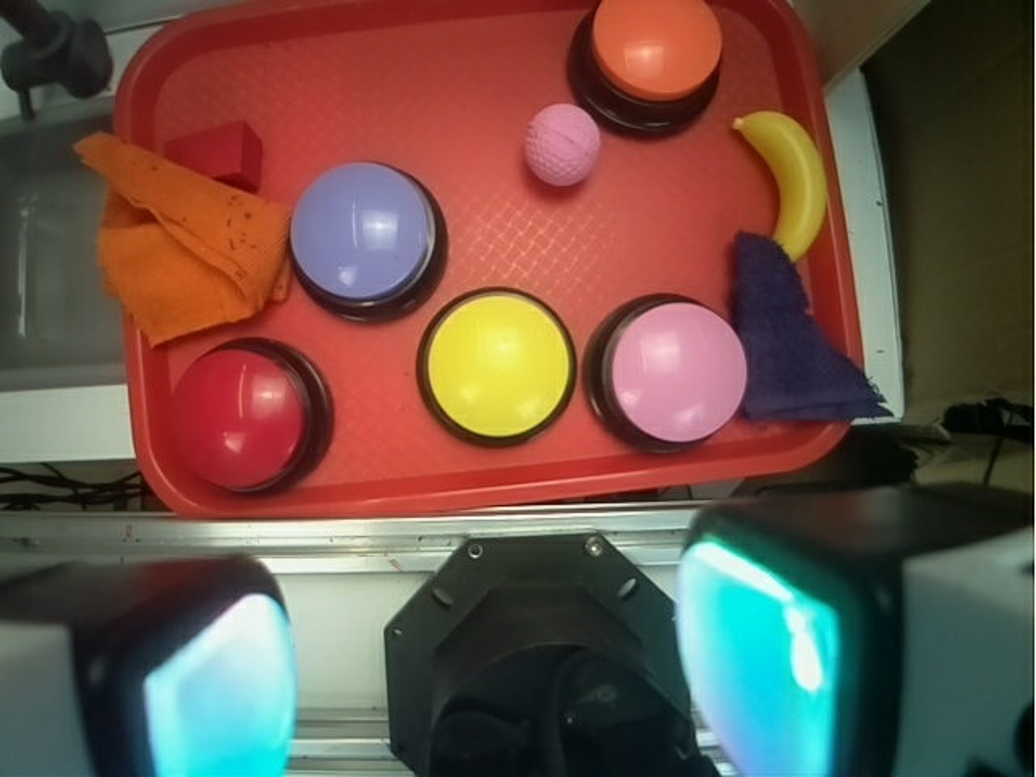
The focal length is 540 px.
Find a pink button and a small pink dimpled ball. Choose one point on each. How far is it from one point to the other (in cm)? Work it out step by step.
Pink button: at (679, 369), depth ~ 27.5 cm
Small pink dimpled ball: at (562, 144), depth ~ 27.6 cm
Gap in the image plane ~ 13.2 cm
Depth gap = 27.6 - 27.5 = 0.1 cm
Distance = sqrt(gap in the image plane**2 + depth gap**2) = sqrt(13.2**2 + 0.1**2) = 13.2 cm
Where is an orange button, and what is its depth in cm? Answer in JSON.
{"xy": [651, 49], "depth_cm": 27.2}
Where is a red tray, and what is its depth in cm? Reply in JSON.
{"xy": [407, 67], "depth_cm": 31.0}
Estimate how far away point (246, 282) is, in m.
0.287
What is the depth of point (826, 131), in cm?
29.2
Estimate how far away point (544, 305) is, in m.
0.292
